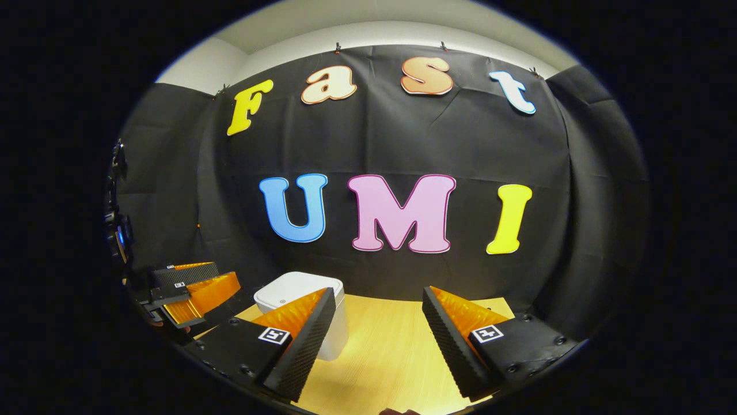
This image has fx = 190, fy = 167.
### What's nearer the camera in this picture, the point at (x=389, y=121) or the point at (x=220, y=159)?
the point at (x=389, y=121)

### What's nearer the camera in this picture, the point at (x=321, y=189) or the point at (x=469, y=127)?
the point at (x=469, y=127)

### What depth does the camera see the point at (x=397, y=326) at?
0.578 meters

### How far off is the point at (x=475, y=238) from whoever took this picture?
0.594 meters

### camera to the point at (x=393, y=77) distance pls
0.534 meters

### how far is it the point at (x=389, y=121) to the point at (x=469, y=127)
0.286 meters

